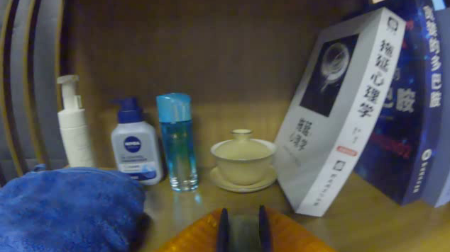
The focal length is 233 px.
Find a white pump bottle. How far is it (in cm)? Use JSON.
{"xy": [74, 122], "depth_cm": 25.6}
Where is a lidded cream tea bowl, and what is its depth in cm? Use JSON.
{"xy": [243, 160], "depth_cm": 24.6}
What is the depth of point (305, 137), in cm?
25.4
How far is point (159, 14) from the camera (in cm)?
31.1
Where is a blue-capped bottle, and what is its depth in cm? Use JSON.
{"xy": [134, 143], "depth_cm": 27.4}
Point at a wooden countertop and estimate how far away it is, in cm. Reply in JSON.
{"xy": [409, 247], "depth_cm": 13.3}
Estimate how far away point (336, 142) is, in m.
0.19
